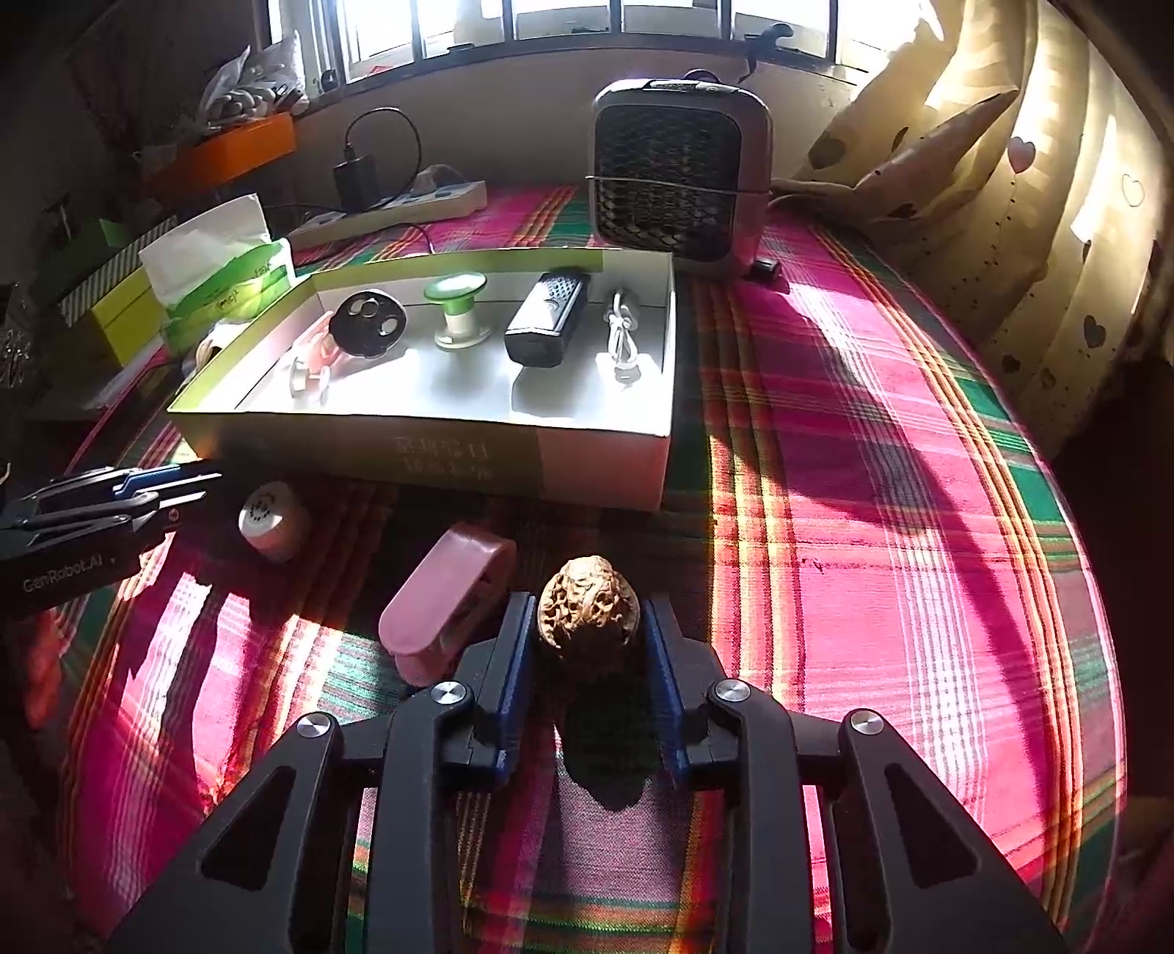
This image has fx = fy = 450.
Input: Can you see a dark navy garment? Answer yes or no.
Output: No
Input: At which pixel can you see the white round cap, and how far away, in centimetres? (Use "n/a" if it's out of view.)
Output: <268, 514>, 13.5cm
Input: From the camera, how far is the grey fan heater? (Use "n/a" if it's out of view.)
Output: Approximately 21.6cm
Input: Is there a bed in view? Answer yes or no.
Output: No
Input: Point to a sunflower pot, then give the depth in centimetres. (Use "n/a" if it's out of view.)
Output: n/a
